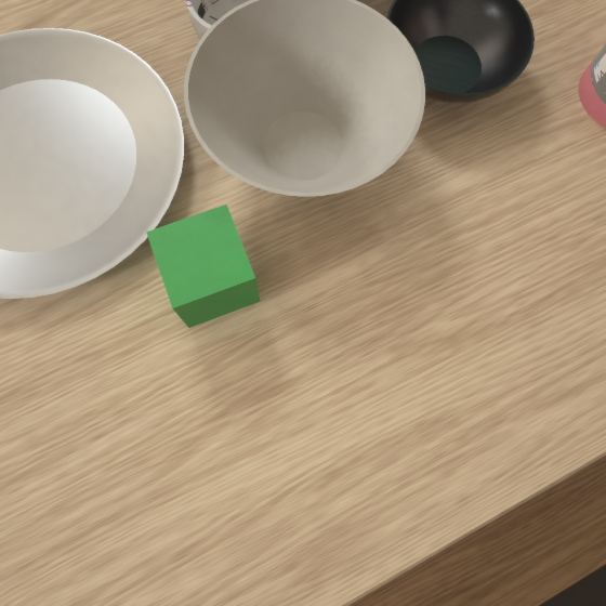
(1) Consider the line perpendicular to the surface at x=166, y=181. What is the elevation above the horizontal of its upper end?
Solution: Approximately 71°.
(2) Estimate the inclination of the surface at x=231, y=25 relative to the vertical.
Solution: Approximately 25°.
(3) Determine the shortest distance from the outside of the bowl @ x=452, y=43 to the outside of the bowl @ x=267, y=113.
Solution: Approximately 1.6cm.
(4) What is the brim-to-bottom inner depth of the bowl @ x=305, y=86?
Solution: Approximately 5.5cm.
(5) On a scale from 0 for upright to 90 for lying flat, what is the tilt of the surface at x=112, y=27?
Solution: Approximately 90°.
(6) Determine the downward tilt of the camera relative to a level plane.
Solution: Approximately 74°.
